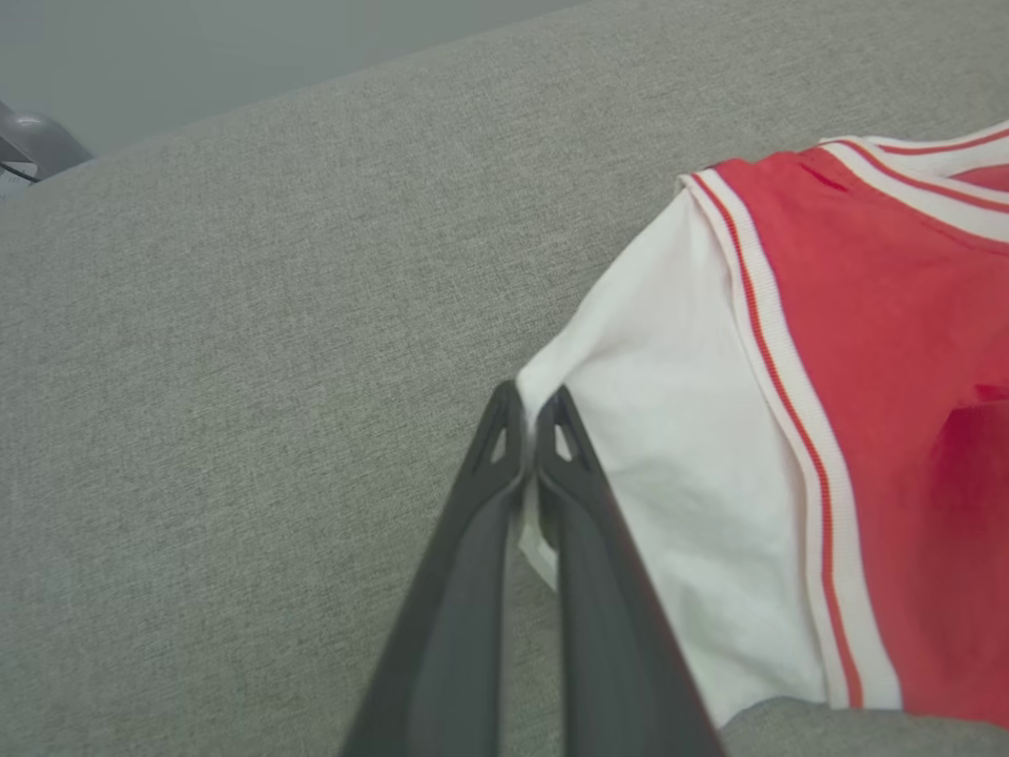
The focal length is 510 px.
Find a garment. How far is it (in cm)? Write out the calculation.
Pixel: (868, 350)
Opposite edges: (850, 138), (850, 706)
Apparent size = 706 - 138 = 568 px
Physical size ~ 19.8 cm
Depth = focal length * physical size / apparent size = 510 * 19.8 / 568 = 17.8 cm
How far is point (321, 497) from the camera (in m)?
0.17
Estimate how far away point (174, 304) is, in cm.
20.5
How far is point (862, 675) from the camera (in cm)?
14.0
